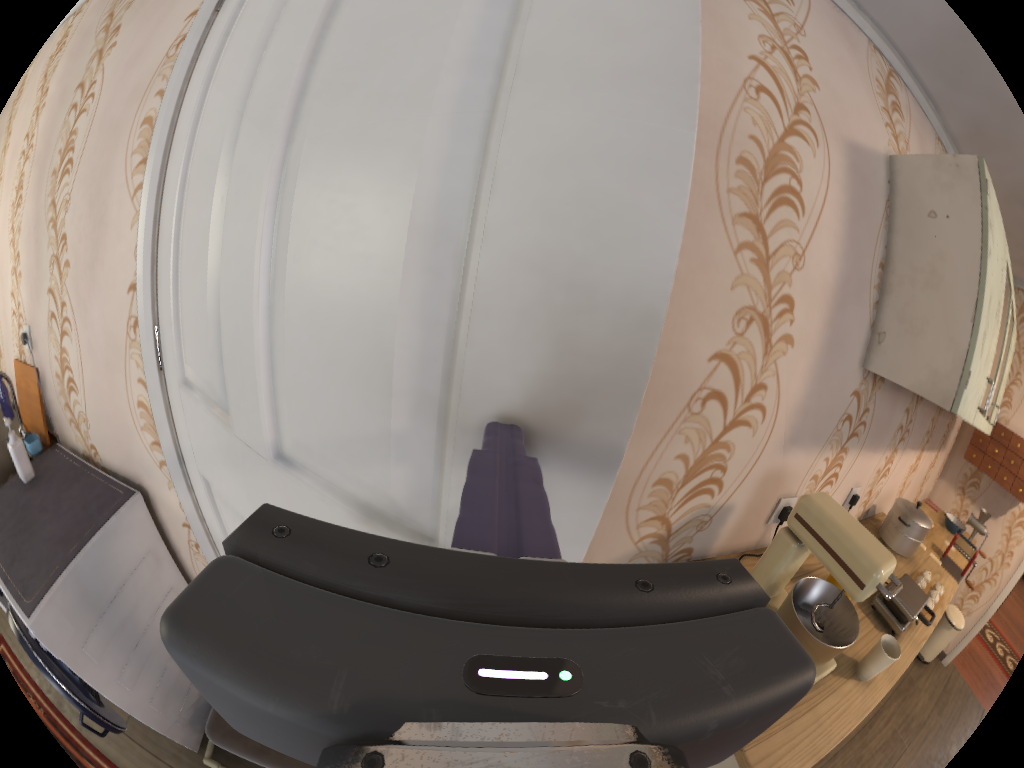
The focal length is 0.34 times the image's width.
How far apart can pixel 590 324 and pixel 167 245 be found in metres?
0.66

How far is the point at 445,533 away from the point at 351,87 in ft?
1.19

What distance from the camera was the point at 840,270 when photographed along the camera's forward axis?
1.560ft

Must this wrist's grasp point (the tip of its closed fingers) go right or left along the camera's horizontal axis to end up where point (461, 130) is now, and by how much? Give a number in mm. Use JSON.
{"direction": "left", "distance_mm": 25}

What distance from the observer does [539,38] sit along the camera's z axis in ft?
0.44

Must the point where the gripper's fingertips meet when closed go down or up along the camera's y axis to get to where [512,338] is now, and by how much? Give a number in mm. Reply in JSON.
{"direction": "up", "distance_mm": 59}

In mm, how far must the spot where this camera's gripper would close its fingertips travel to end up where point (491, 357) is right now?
50

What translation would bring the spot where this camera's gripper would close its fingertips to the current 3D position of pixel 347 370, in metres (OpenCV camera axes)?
(-0.119, -0.045, 0.041)

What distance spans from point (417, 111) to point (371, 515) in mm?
328

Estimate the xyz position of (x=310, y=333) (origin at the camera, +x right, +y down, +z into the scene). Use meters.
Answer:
(-0.165, -0.041, 0.251)

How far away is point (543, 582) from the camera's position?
65 millimetres

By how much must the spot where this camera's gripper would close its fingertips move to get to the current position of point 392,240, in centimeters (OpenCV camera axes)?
(-7.1, -12.7, -0.1)

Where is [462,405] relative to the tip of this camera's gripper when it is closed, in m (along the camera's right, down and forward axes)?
(-0.024, -0.021, 0.008)

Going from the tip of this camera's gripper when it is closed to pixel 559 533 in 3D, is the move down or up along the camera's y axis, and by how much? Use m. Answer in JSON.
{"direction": "down", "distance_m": 0.065}

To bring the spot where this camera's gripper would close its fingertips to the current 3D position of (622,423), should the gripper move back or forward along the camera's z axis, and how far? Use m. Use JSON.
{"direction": "back", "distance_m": 0.023}

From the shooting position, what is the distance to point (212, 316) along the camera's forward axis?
320 millimetres

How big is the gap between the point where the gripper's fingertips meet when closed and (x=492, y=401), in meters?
0.03

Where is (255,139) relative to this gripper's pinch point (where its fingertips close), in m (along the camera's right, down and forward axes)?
(-0.253, -0.282, 0.017)

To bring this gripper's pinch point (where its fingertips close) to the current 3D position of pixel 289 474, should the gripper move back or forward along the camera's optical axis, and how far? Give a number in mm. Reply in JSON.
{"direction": "forward", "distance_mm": 113}

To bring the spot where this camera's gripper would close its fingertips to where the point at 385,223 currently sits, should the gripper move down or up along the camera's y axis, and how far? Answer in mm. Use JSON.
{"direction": "up", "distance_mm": 140}
